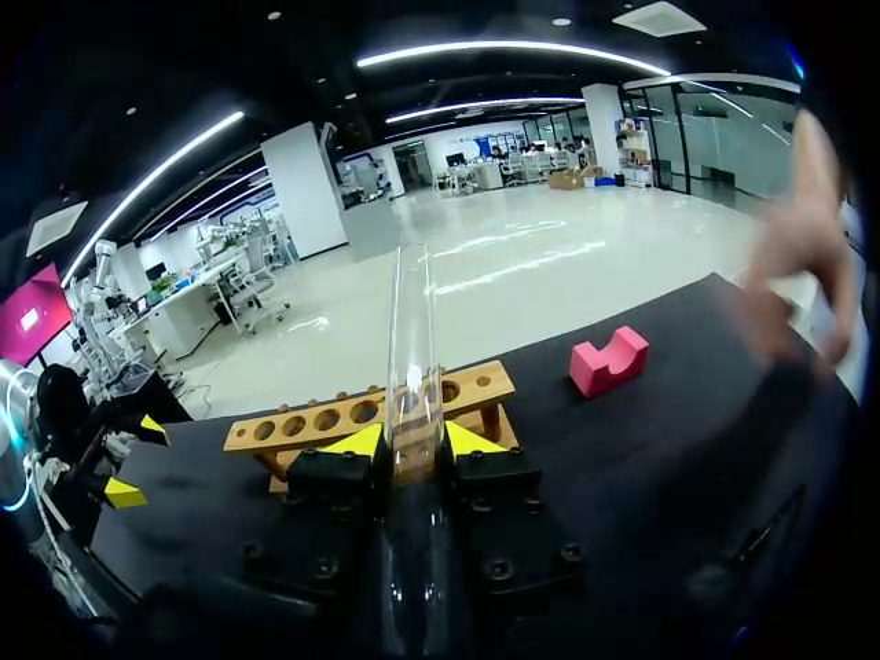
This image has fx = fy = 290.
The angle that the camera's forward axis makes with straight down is 57°.
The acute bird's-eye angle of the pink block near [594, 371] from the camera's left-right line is 10°.
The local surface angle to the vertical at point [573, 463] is 90°.
